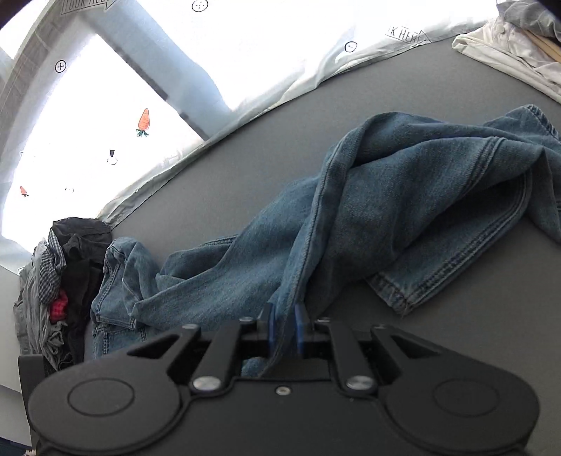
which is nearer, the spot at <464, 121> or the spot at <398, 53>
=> The spot at <464, 121> is closer to the camera.
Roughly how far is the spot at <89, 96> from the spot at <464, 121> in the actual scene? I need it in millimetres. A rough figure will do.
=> Around 637 millimeters, point to point.
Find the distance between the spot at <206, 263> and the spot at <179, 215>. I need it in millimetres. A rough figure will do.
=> It's about 179 millimeters.
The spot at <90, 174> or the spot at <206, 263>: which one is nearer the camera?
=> It's the spot at <206, 263>.
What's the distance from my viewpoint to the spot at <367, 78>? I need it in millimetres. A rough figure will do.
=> Roughly 375 millimeters from the viewpoint.
